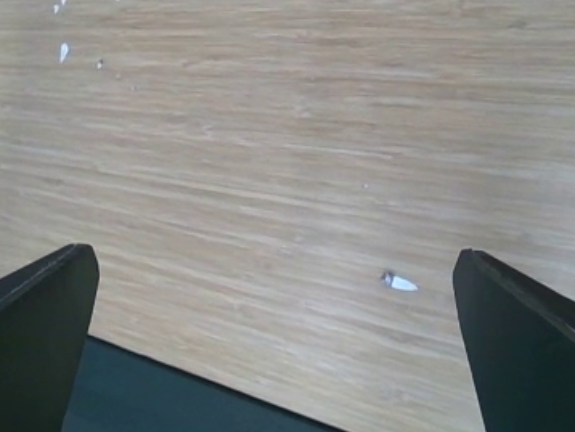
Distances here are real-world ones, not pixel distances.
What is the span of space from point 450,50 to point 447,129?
0.045 m

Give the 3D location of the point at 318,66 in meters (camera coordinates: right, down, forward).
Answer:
(0.020, -0.095, 0.394)

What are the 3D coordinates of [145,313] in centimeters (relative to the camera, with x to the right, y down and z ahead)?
(-10.5, 7.2, 47.0)

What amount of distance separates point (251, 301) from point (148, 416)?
0.125 metres

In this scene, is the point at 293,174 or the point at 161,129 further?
the point at 161,129

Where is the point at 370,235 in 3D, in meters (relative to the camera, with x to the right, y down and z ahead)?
(0.049, 0.011, 0.376)

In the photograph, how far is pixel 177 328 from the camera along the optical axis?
454 millimetres

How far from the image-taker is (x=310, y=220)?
1.303 ft

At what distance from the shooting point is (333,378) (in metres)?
0.389

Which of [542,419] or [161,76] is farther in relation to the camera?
[161,76]

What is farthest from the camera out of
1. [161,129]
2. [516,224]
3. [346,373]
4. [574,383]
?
[161,129]

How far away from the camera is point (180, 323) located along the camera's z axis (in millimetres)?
452

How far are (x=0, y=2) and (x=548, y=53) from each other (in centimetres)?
48.4

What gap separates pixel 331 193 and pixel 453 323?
105 mm

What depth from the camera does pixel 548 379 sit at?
98 mm

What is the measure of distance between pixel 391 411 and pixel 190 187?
202 millimetres

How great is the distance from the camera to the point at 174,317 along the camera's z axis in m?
0.455

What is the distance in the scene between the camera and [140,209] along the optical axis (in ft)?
1.550

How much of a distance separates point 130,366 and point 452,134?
0.290 meters

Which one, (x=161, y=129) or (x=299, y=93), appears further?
(x=161, y=129)

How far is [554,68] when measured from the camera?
32.2 cm

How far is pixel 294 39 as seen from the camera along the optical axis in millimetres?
403

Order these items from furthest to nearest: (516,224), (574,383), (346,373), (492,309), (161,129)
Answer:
(161,129), (346,373), (516,224), (492,309), (574,383)
